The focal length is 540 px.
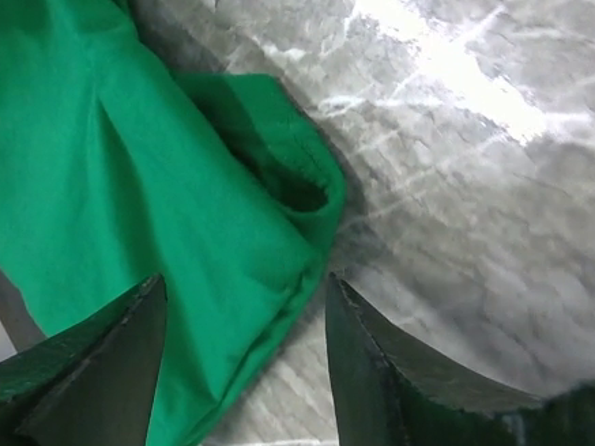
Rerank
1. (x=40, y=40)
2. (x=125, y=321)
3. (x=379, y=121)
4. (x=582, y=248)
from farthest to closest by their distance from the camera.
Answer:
(x=40, y=40) > (x=379, y=121) > (x=582, y=248) > (x=125, y=321)

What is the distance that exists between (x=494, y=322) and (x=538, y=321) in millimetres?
12

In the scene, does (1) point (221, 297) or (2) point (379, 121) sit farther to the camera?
(1) point (221, 297)

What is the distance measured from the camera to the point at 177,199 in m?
0.183

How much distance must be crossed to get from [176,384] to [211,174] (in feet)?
0.347

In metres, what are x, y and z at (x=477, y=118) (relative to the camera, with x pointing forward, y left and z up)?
(0.136, -0.045, 0.026)

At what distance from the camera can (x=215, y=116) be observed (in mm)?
179

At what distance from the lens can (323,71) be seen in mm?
164

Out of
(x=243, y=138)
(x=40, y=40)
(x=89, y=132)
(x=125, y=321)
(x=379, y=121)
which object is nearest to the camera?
(x=125, y=321)

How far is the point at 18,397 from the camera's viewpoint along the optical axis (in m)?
0.065

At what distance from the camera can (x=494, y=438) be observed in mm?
46

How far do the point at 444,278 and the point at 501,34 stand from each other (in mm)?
66

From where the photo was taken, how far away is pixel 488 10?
0.127 metres

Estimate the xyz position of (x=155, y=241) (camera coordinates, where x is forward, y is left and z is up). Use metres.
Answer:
(0.206, 0.055, -0.007)

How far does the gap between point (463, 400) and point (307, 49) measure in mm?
126

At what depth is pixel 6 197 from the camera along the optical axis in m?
0.283

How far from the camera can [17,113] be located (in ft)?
0.838

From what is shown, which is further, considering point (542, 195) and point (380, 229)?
point (380, 229)

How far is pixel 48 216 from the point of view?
25.2 centimetres

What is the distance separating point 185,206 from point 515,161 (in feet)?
0.338

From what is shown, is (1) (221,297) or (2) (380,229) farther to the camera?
(1) (221,297)

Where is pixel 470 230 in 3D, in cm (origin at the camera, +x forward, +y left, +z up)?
(14.6, -4.6, -0.2)
